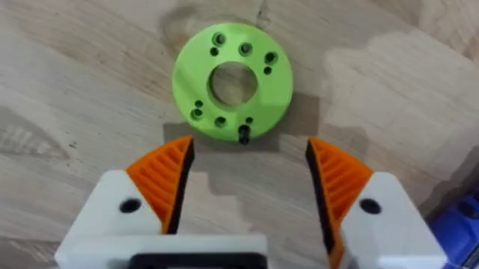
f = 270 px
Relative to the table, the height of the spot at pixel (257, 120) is 2 cm.
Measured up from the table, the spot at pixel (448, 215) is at 2 cm.
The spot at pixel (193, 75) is 2 cm above the table.
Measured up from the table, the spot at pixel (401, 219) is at 15 cm.
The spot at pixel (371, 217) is 15 cm above the table.
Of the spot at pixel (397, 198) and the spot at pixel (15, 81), the spot at pixel (15, 81) is lower.
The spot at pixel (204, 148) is 0 cm above the table.
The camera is 22 cm above the table.
